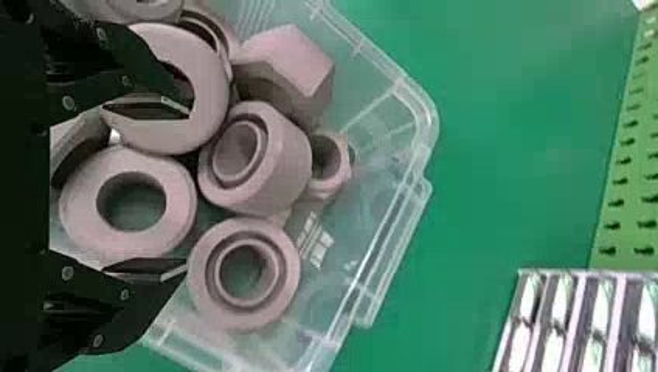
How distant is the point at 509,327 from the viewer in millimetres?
460

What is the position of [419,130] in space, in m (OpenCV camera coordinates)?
(0.081, -0.053, 0.306)

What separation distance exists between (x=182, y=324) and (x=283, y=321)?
0.113 meters

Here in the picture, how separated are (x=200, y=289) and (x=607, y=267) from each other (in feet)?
2.068

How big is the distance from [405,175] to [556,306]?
302 mm

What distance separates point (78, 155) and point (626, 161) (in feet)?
2.799

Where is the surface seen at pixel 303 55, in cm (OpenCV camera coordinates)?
(-2.3, -11.6, 28.9)

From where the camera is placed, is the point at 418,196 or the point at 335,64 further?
the point at 335,64

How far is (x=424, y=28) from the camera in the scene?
53.5 centimetres

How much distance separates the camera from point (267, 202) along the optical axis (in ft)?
0.935

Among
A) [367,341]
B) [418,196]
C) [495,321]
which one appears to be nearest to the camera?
[418,196]

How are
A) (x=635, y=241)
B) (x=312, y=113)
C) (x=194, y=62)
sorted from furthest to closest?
(x=635, y=241) > (x=312, y=113) > (x=194, y=62)

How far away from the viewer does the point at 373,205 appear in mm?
297

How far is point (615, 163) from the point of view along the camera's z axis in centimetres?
65.1

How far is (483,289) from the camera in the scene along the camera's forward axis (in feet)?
1.552

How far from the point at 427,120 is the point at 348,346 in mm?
261

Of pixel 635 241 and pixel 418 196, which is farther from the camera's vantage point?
pixel 635 241

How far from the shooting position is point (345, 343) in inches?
14.85

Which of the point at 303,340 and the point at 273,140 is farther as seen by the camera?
the point at 273,140

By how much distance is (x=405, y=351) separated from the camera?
0.405 m

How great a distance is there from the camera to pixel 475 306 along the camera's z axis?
0.461 m

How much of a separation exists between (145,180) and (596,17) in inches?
38.50

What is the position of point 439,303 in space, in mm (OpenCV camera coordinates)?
(144, 150, 439)
